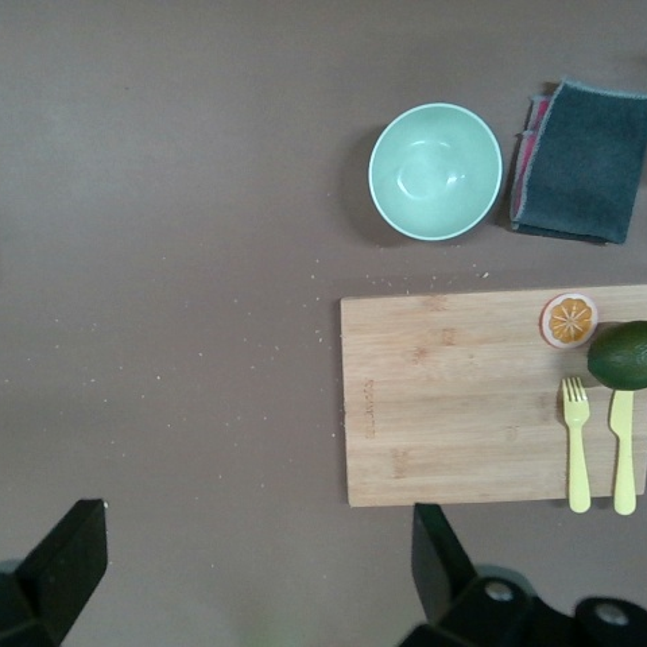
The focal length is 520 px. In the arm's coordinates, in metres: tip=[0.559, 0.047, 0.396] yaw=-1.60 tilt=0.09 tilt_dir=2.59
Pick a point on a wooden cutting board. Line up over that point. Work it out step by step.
Wooden cutting board: at (452, 398)
Where the gripper would land: (300, 310)
Gap right in the picture ≈ 0.161 m
Gap up in the picture ≈ -0.092 m
Picture right, in the arm's axes = (cos(yaw), sin(yaw)) = (cos(-1.60), sin(-1.60)) = (-0.029, -1.000)
Picture up, in the arm's axes = (-sin(yaw), cos(yaw)) = (1.000, -0.029)
Move = gap right × picture right + gap up × picture up = 0.161 × (-0.029, -1.000) + (-0.092) × (1.000, -0.029) = (-0.097, -0.158) m
Goal = tip + move = (0.559, 0.047) + (-0.097, -0.158) = (0.462, -0.111) m
Length of the move = √((-0.097)² + (-0.158)²) = 0.185 m
Already lined up (within 0.02 m)? 0.185 ≥ 0.02, so no
